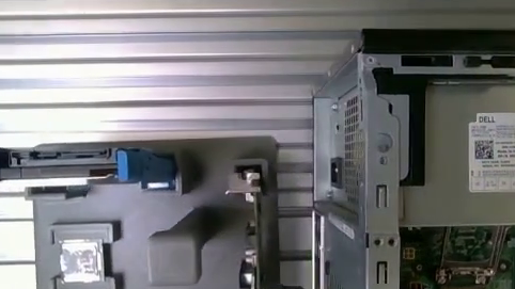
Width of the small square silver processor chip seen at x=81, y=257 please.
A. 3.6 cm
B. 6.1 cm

A

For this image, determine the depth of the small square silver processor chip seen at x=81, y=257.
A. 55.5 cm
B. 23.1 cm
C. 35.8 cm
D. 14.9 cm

C

